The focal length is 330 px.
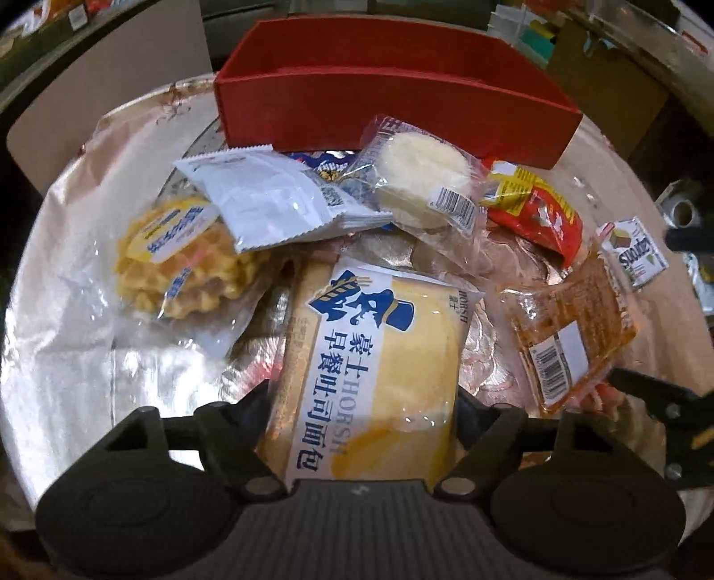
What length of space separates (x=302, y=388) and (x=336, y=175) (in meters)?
0.132

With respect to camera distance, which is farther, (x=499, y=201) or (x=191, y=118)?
(x=191, y=118)

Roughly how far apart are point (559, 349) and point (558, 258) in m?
0.085

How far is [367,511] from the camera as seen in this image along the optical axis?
0.172 ft

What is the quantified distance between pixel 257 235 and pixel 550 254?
19.6 centimetres

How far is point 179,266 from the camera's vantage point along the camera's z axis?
0.121m

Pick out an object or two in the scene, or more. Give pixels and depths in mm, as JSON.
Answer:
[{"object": "red-and-yellow crisp packet", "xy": [535, 214], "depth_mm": 194}, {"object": "barcode label", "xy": [571, 330], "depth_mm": 155}, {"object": "white foil sachet", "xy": [272, 201], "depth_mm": 126}, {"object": "open red cardboard box", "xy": [392, 107], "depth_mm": 197}]

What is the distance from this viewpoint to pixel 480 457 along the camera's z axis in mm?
70

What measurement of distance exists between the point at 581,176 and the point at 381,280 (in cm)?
26.1

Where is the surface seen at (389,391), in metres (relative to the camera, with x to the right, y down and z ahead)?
(0.012, 0.032, 0.127)

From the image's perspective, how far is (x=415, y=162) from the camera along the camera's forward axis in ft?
0.541

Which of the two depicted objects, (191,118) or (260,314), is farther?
(191,118)

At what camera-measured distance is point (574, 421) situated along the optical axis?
7.9 cm

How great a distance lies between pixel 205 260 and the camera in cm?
12.5

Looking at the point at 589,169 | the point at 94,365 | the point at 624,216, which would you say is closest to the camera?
the point at 94,365

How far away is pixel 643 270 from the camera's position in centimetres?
19.1

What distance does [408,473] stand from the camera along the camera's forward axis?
0.114m

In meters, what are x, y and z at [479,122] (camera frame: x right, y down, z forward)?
(0.089, -0.140, 0.207)
